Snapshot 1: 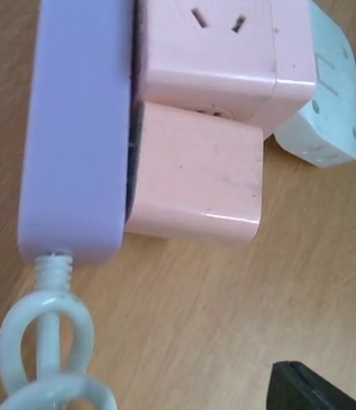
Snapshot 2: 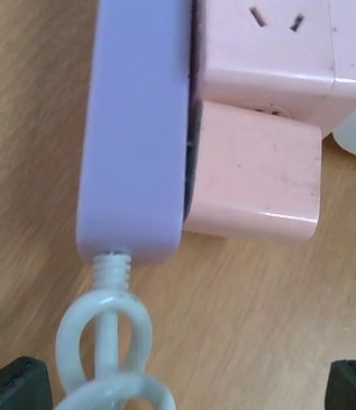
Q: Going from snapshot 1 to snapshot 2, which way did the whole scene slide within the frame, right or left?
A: right
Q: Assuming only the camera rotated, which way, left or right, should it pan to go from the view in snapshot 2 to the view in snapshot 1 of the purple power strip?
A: right
